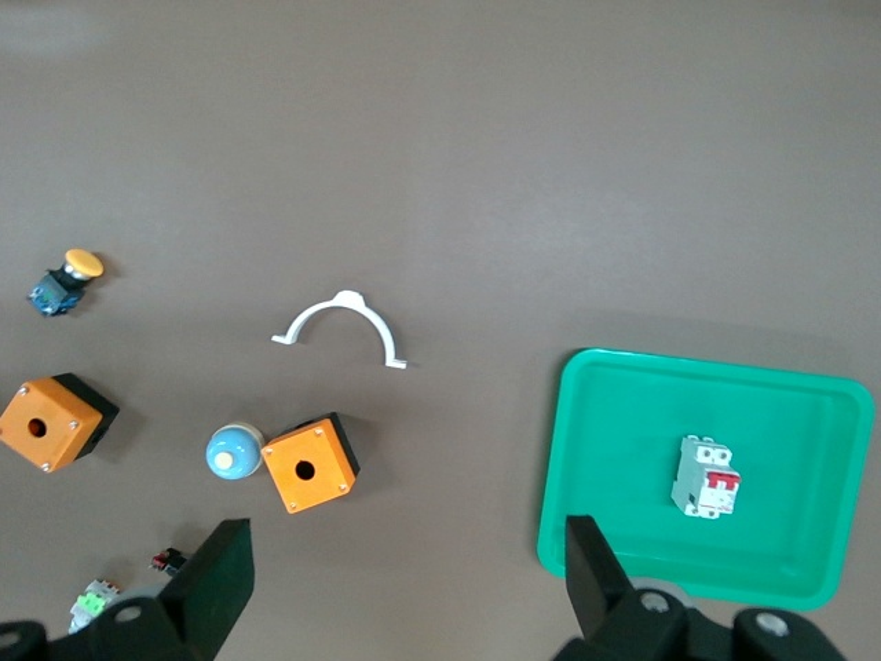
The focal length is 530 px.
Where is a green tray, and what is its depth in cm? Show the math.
Position in the image: (796, 430)
Edges: (689, 592), (722, 364)
Size in the image = √((722 - 689)² + (592 - 364)²) = 230 px
Physical size ≈ 26.5 cm
Depth = focal length · physical size / size in the image = 530 · 26.5 / 230 = 61.1 cm
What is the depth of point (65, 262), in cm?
62.0
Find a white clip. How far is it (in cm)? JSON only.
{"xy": [347, 299], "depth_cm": 59.2}
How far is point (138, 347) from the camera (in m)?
0.63
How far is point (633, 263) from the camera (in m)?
0.58
